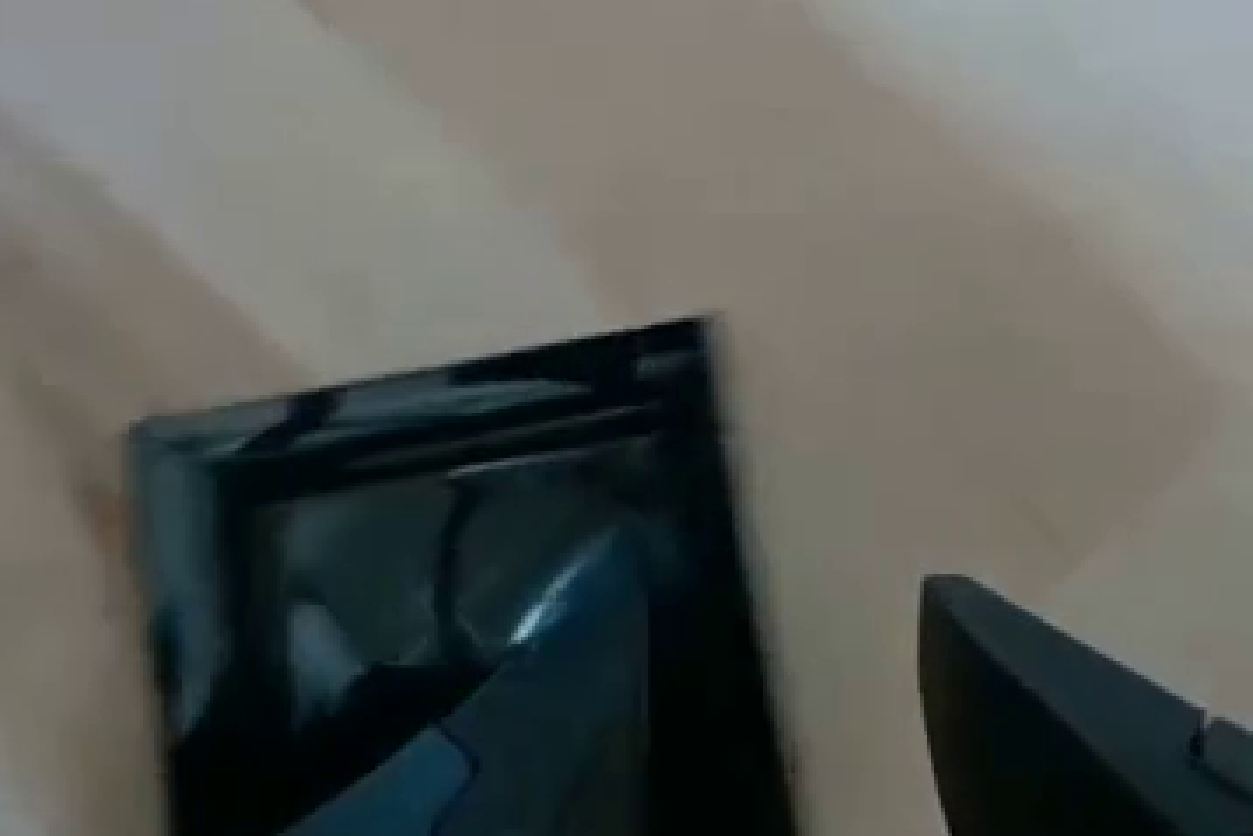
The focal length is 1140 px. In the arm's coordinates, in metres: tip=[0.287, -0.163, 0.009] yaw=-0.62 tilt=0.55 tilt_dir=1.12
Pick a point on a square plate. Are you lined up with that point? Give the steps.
Square plate: at (467, 627)
Where the gripper would land: (812, 639)
Error right in the picture ≈ -0.036 m
Error up in the picture ≈ 0.001 m
Picture right, in the arm's axes = (cos(yaw), sin(yaw)) = (cos(-0.62), sin(-0.62)) = (0.814, -0.581)
Picture up, in the arm's axes = (-sin(yaw), cos(yaw)) = (0.581, 0.814)
Move = error right × picture right + error up × picture up = -0.036 × (0.814, -0.581) + 0.001 × (0.581, 0.814) = (-0.029, 0.022) m
Target = tip + move = (0.287, -0.163) + (-0.029, 0.022) = (0.258, -0.141) m
Distance to move = √((-0.029)² + 0.022²) = 0.036 m
Lined up (within 0.02 m)? 0.036 ≥ 0.02, so no
